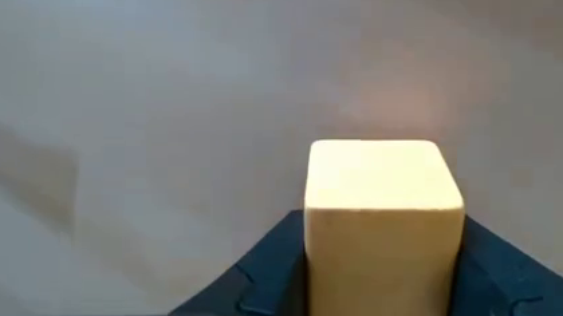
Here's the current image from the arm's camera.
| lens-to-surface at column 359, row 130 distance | 11.0 cm |
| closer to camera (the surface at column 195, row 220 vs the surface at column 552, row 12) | the surface at column 552, row 12 |
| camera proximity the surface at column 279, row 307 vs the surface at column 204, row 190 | the surface at column 279, row 307 |
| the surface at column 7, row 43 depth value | 14.3 cm |
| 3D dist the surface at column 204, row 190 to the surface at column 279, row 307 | 7.6 cm |
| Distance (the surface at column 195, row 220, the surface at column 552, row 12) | 11.4 cm |
